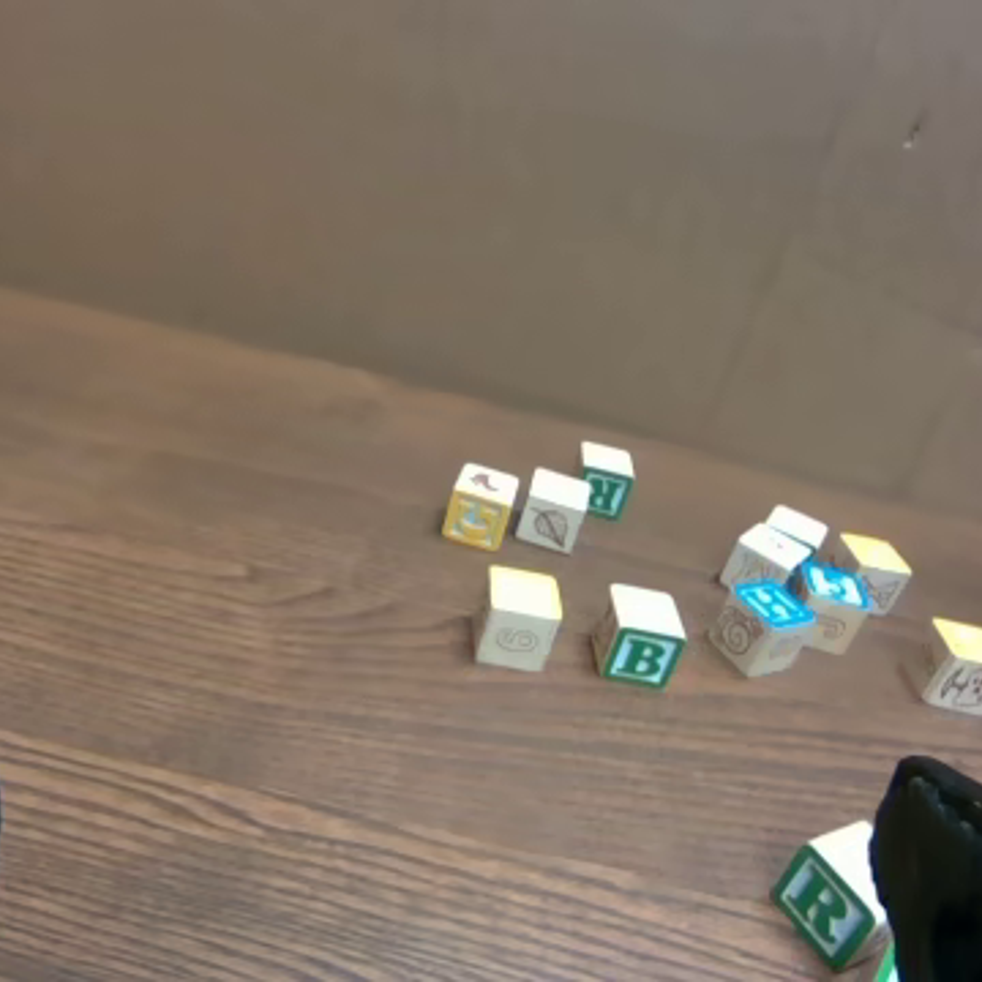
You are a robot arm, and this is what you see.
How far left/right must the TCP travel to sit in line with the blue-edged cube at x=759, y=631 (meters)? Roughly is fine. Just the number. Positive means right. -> +0.16
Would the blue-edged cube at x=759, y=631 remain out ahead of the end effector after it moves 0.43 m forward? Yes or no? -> No
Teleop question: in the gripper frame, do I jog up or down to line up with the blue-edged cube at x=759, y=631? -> down
